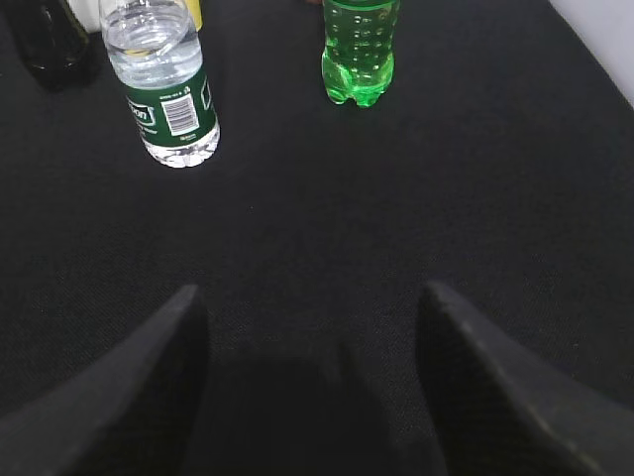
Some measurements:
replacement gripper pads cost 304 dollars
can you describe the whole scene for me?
a dark, mostly empty surface fills the view, with a clear water bottle and a green see-through bottle standing near the top. other items are cut off at the top left, including something dark and something white and yellow. two blurry dark gripper fingers reach in from the bottom.

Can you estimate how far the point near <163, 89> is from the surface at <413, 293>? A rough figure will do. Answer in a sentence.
The distance of the surface at <413, 293> from the point near <163, 89> is about 20 centimetres.

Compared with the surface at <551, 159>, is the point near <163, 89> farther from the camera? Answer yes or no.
no

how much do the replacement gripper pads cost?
they cost 304 dollars.

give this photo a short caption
bottles on a black surface

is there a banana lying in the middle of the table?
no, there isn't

